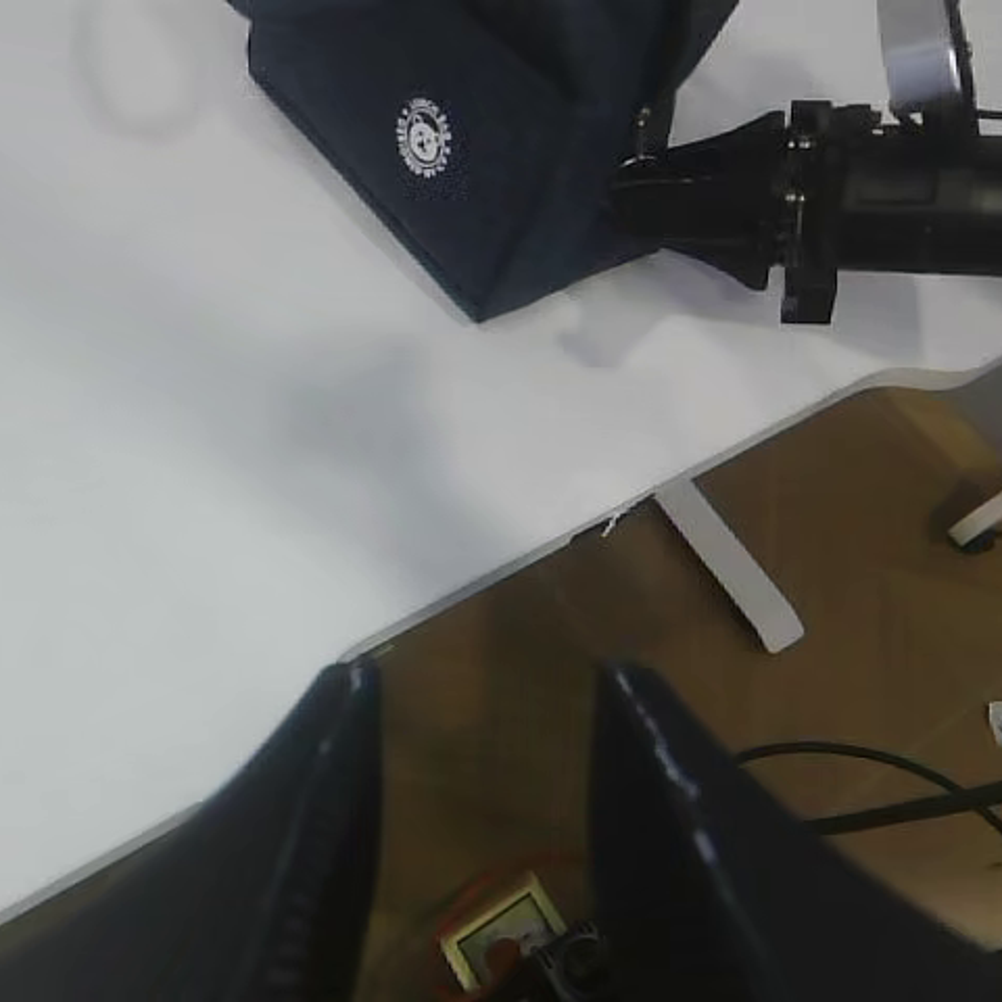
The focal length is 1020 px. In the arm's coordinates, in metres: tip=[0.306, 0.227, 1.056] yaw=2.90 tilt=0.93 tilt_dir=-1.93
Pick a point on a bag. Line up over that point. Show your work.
Bag: at (476, 120)
Where the gripper would land: (346, 978)
Gap right in the picture ≈ 0.026 m
Gap up in the picture ≈ 0.322 m
Picture right, in the arm's axes = (cos(yaw), sin(yaw)) = (cos(2.90), sin(2.90)) = (-0.971, 0.239)
Picture up, in the arm's axes = (-sin(yaw), cos(yaw)) = (-0.239, -0.971)
Move = gap right · picture right + gap up · picture up = 0.026 · (-0.971, 0.239) + 0.322 · (-0.239, -0.971) = (-0.102, -0.306) m
Goal = tip + move = (0.306, 0.227) + (-0.102, -0.306) = (0.204, -0.079) m
Distance to move = √((-0.102)² + (-0.306)²) = 0.323 m
Lined up before the move (within 0.02 m)? 0.323 ≥ 0.02, so no
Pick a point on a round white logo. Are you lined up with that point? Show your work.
Round white logo: at (420, 126)
Where the gripper would land: (346, 978)
Gap right in the picture ≈ 0.003 m
Gap up in the picture ≈ 0.339 m
Picture right, in the arm's axes = (cos(yaw), sin(yaw)) = (cos(2.90), sin(2.90)) = (-0.971, 0.239)
Picture up, in the arm's axes = (-sin(yaw), cos(yaw)) = (-0.239, -0.971)
Move = gap right · picture right + gap up · picture up = 0.003 · (-0.971, 0.239) + 0.339 · (-0.239, -0.971) = (-0.084, -0.328) m
Goal = tip + move = (0.306, 0.227) + (-0.084, -0.328) = (0.222, -0.101) m
Distance to move = √((-0.084)² + (-0.328)²) = 0.339 m
Lined up (within 0.02 m)? 0.339 ≥ 0.02, so no
